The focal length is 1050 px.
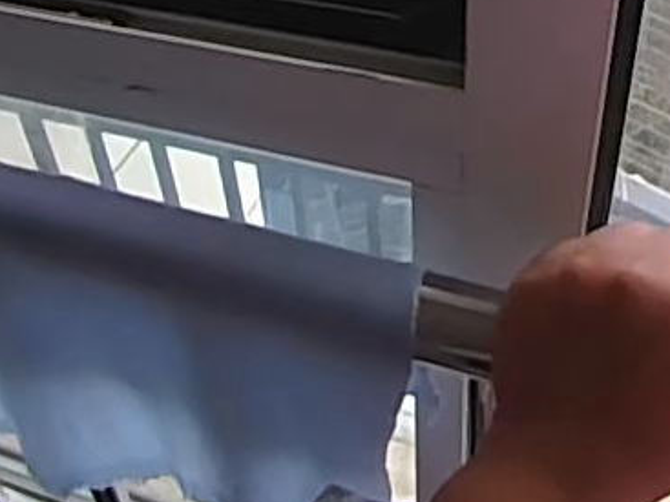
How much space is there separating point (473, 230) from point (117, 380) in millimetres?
205

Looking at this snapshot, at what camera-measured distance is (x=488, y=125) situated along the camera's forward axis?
0.408 meters

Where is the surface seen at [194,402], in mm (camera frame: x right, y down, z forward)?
(-68, 73, 507)

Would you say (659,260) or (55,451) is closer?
(659,260)

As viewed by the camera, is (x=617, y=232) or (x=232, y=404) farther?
(x=232, y=404)

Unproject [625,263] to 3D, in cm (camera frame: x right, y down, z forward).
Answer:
(9.8, 0.4, 36.1)

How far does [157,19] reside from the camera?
18.21 inches

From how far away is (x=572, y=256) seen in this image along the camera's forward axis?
0.371m

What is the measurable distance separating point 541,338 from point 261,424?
17.3 cm

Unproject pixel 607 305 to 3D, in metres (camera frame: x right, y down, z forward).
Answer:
(0.090, 0.018, 0.353)

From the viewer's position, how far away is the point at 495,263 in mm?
442

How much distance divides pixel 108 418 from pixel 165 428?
0.033 m

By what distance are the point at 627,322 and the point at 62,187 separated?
0.831 ft

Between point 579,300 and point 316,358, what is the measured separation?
131mm

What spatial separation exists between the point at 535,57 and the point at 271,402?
200 mm

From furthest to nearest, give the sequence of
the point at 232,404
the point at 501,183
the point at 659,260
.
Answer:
the point at 232,404
the point at 501,183
the point at 659,260

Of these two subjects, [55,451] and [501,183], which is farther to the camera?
[55,451]

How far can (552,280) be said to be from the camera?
36.9 centimetres

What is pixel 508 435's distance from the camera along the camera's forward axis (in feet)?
1.243

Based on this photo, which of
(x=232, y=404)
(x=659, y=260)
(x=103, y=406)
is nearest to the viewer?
(x=659, y=260)

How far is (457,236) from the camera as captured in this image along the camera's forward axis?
0.446m

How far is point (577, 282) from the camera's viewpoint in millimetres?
363

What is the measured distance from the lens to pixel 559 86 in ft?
1.258
